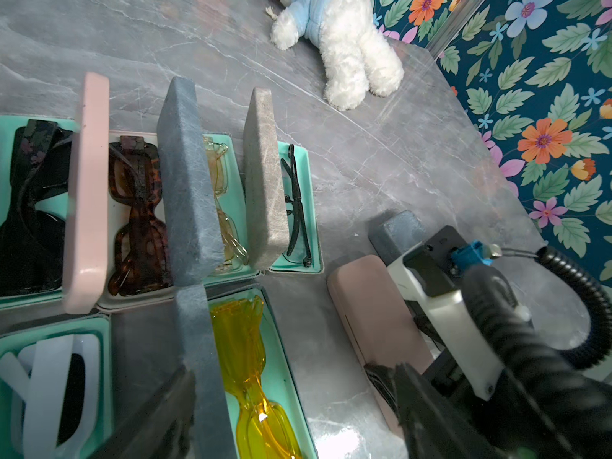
Checking: how far is pixel (147, 97) from my camera right now?
1) 0.473 meters 2) 0.185 meters 3) 0.296 meters
3) 0.296 meters
Check: pixel (432, 377) nearer than 0.06 meters to camera?
1) No 2) Yes
1) No
Which of these two is further from the camera: pixel (325, 340), pixel (547, 161)?
1) pixel (325, 340) 2) pixel (547, 161)
2) pixel (547, 161)
Find which of pixel (87, 94) and pixel (339, 303) lies farther from the camera.
1) pixel (339, 303) 2) pixel (87, 94)
1) pixel (339, 303)
how far between pixel (147, 97) and pixel (325, 340)
1) 0.218 meters 2) 0.324 meters
2) 0.324 meters
Estimate the true distance between pixel (339, 303) and pixel (547, 161).
1) 0.616 meters 2) 1.011 meters
1) 0.616 meters
